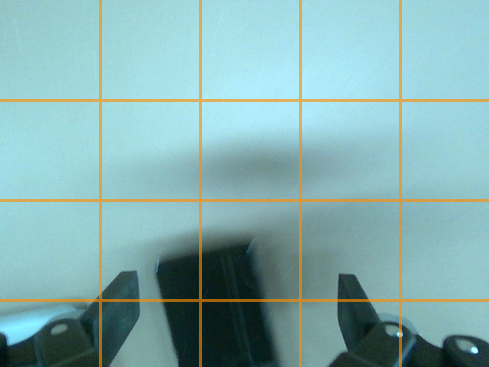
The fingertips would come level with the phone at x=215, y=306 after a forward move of 6 cm.
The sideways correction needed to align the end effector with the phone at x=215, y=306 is 2 cm to the left.
